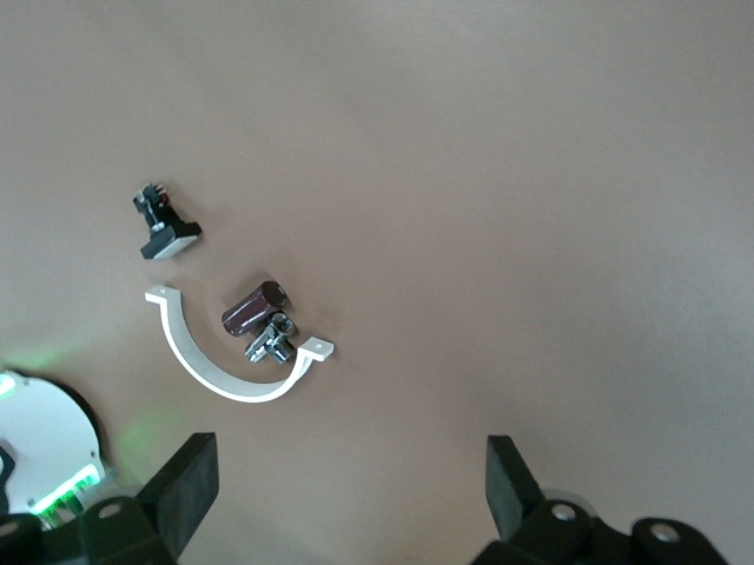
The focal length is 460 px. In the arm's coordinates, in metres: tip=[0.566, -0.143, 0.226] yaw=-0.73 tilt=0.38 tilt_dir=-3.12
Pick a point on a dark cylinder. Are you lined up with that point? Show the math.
Dark cylinder: at (253, 308)
Spot straight below the gripper: (448, 270)
Offset right in the image ≈ -0.171 m
Offset up in the image ≈ -0.043 m
Image right, in the arm's axes = (cos(yaw), sin(yaw)) = (cos(-0.73), sin(-0.73)) = (0.745, -0.667)
Image up, in the arm's axes = (-sin(yaw), cos(yaw)) = (0.667, 0.745)
Move = offset right × image right + offset up × image up = -0.171 × (0.745, -0.667) + (-0.043) × (0.667, 0.745) = (-0.156, 0.082) m
Goal = tip + move = (0.566, -0.143) + (-0.156, 0.082) = (0.410, -0.061) m
Length of the move = √((-0.156)² + 0.082²) = 0.176 m
Lined up (within 0.02 m)? 0.176 ≥ 0.02, so no
